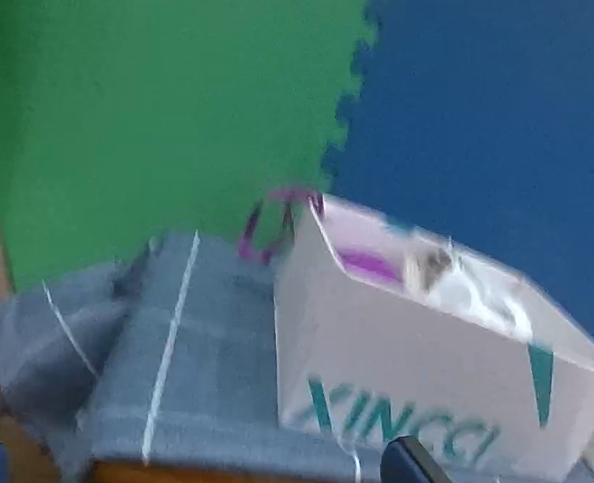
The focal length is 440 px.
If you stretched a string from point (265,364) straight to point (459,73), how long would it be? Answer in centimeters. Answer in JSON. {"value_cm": 47.9}
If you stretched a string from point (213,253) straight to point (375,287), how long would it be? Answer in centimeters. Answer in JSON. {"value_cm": 31.1}
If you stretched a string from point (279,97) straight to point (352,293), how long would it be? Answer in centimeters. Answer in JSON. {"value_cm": 40.6}
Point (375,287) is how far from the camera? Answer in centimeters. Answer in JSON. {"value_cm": 24.6}
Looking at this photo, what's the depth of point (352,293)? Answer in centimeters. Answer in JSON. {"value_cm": 24.7}
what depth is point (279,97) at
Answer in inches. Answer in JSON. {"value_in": 23.0}
